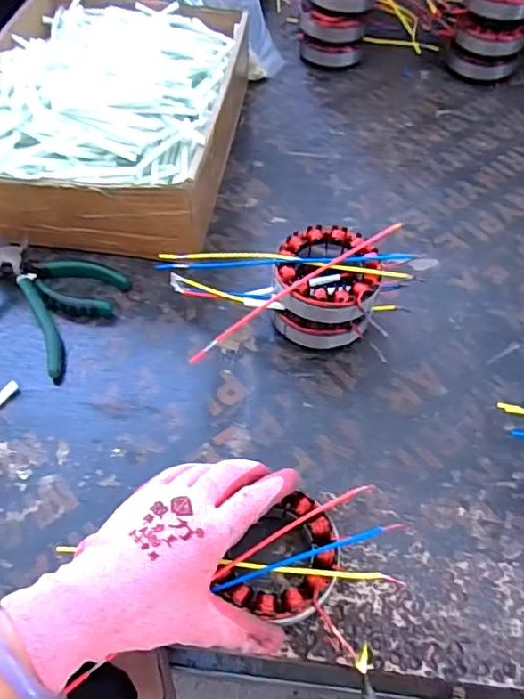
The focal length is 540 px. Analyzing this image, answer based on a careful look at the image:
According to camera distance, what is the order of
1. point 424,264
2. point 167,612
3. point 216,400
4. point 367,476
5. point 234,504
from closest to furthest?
point 167,612, point 234,504, point 367,476, point 216,400, point 424,264

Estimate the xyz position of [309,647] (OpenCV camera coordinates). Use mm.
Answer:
(30, 190, 328)

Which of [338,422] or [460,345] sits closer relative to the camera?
[338,422]

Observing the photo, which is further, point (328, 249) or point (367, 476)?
point (328, 249)

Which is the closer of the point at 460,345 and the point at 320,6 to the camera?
the point at 460,345

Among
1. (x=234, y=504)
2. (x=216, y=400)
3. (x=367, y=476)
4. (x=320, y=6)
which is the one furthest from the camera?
(x=320, y=6)

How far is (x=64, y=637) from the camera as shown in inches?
9.87

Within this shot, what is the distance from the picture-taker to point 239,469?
34.0 centimetres

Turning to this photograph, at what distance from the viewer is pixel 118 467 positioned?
0.403 metres

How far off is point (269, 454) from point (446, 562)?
5.71 inches

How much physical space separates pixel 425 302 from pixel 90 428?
0.312m

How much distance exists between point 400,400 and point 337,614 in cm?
17.6

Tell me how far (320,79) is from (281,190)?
22.0cm

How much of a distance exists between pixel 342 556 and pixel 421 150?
47.3 centimetres

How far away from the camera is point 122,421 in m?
0.424

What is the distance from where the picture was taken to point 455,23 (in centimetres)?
70.6

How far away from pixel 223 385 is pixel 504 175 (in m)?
0.401

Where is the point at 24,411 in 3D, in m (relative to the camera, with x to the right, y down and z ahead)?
(-0.190, 0.051, 0.429)

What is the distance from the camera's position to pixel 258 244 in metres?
0.540

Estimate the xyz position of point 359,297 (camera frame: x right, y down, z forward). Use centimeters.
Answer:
(7.4, -3.8, 41.8)

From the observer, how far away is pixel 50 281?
0.507 m

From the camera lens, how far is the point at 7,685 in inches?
9.64

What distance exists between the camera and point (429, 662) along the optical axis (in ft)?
1.053
